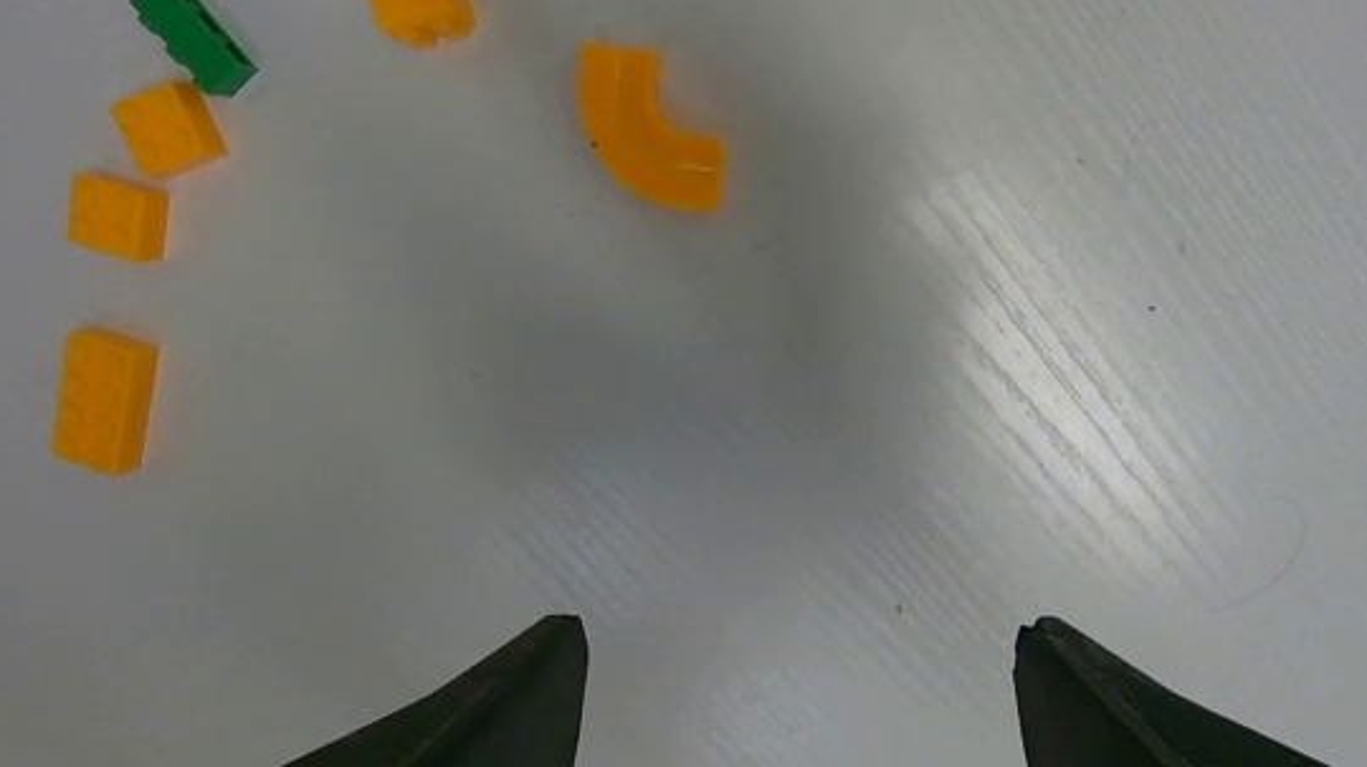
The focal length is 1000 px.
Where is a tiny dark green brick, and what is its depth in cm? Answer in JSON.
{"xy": [170, 8], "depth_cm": 21.0}
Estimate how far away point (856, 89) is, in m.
0.22
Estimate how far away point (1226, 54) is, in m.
0.21
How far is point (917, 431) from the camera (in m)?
0.24
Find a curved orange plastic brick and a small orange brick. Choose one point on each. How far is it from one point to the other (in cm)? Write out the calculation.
Curved orange plastic brick: at (664, 165), depth ≈ 21.7 cm
Small orange brick: at (120, 218), depth ≈ 22.0 cm
Gap in the image plane ≈ 12.3 cm
Depth gap = 22.0 − 21.7 = 0.3 cm
Distance = √(gap in the image plane² + depth gap²) = √(12.3² + 0.3²) = 12.3 cm
